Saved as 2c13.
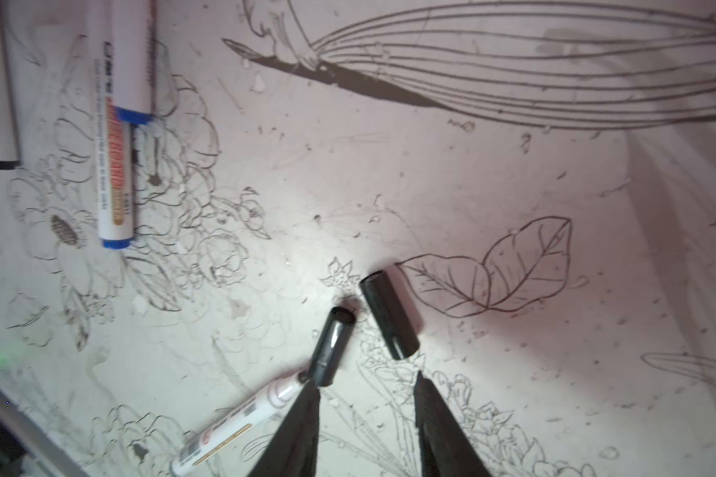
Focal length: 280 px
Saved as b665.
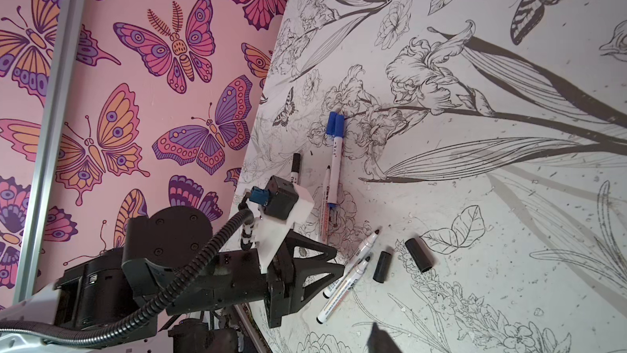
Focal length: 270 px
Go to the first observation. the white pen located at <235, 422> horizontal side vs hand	Left.
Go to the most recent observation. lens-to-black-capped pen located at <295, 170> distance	19.5 inches.
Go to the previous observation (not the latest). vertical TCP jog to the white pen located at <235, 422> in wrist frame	Down by 2.8 inches.
